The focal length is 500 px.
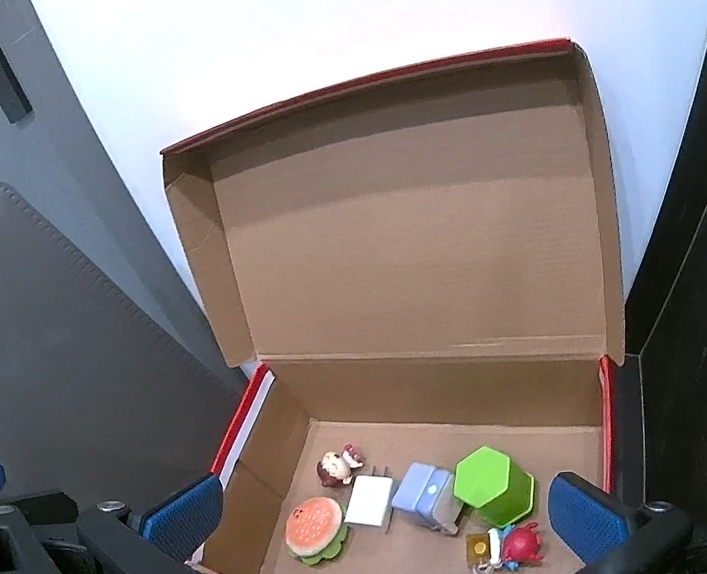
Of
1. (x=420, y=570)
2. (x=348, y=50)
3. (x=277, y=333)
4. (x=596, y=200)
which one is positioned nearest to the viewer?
(x=596, y=200)

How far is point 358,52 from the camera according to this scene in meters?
0.326

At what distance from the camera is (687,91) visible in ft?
0.838

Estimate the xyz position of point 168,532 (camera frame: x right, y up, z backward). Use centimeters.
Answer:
(-3.9, -4.9, -9.1)

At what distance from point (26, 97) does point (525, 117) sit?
1.659 ft

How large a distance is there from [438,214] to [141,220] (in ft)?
1.120

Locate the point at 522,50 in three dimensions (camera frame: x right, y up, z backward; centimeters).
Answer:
(9.1, 13.4, -25.1)

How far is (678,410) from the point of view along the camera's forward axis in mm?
313

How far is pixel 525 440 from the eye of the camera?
1.376 ft

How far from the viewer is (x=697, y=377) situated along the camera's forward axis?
29.3 cm

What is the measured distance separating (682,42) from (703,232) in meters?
0.142

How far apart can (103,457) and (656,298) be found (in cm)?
48.8

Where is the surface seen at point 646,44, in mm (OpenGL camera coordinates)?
(174, 155, -249)

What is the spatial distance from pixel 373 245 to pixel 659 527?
12.71 inches

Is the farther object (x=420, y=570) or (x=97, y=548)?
(x=420, y=570)

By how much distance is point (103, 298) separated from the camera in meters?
0.413

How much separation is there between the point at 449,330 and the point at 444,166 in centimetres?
12.2

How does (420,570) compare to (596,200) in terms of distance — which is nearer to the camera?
(596,200)

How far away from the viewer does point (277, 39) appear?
338 mm

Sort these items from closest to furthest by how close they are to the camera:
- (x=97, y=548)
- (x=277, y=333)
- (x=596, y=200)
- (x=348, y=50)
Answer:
(x=97, y=548) < (x=596, y=200) < (x=348, y=50) < (x=277, y=333)

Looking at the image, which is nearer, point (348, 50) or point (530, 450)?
point (348, 50)

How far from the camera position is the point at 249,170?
1.352ft

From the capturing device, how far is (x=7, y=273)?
0.344 metres
